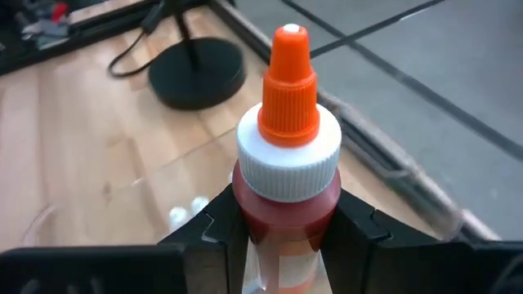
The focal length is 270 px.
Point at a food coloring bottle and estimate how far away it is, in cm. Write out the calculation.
Position in the image: (285, 139)
Edges: (239, 158), (338, 159)
Span in the image = √((338 - 239)² + (159 - 158)²) = 99 px
True span ≈ 2.5 cm
Depth = focal length · true span / span in the image = 270 · 2.5 / 99 = 6.8 cm
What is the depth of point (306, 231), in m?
0.074
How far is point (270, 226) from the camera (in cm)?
7.3
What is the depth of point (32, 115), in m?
0.416
